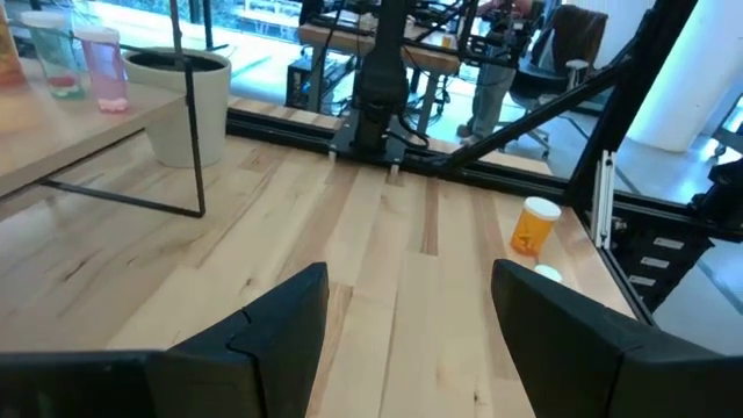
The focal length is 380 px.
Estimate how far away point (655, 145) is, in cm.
376.5
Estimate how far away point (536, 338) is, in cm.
8.2
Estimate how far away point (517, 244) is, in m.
0.500
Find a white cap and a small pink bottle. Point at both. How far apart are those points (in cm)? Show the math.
White cap: pixel (538, 204), depth ~ 47.8 cm
Small pink bottle: pixel (101, 50), depth ~ 28.2 cm
Offset in the image plane ~ 43.0 cm
Depth offset = 47.8 - 28.2 = 19.6 cm
Total distance = sqrt(offset in the image plane**2 + depth offset**2) = sqrt(43.0**2 + 19.6**2) = 47.3 cm
